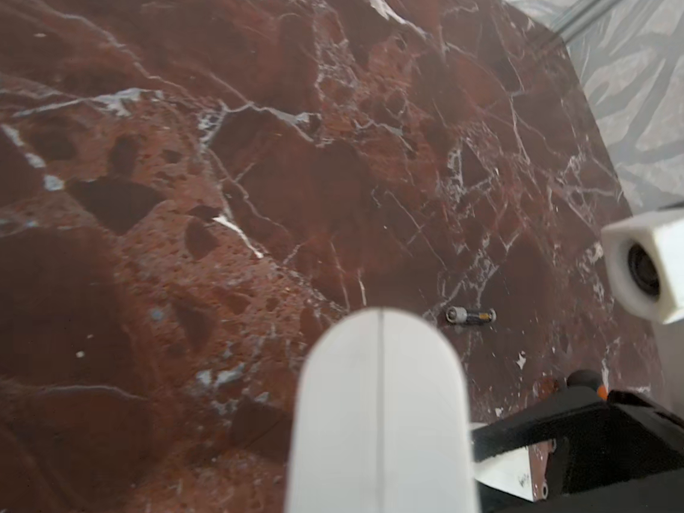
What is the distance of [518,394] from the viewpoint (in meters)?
0.277

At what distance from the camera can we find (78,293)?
162mm

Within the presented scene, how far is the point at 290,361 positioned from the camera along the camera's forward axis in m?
0.195

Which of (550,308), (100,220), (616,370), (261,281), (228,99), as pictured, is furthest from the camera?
(616,370)

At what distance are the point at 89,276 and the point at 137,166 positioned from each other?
5.0 centimetres

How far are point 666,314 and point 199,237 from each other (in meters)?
0.184

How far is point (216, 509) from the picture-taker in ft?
0.524

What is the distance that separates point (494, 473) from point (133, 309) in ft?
0.667

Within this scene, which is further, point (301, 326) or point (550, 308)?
point (550, 308)

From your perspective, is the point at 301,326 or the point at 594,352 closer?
the point at 301,326

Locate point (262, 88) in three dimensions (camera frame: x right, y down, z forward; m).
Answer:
(-0.043, -0.089, 0.243)

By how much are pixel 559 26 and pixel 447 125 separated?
1.566 feet

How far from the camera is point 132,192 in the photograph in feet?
0.607

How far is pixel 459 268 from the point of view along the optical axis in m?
0.285

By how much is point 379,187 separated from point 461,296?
9.0 centimetres

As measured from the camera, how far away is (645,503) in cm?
9.8

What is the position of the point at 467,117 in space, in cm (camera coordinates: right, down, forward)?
(11.8, -11.9, 36.5)

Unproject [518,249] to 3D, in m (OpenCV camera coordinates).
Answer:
(0.157, -0.006, 0.340)

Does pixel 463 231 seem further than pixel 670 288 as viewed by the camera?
Yes

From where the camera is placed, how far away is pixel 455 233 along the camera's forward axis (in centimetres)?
29.7

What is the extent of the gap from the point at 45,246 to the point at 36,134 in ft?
0.140

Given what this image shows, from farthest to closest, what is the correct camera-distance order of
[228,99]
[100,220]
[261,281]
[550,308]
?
1. [550,308]
2. [228,99]
3. [261,281]
4. [100,220]

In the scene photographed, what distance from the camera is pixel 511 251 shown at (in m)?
0.333
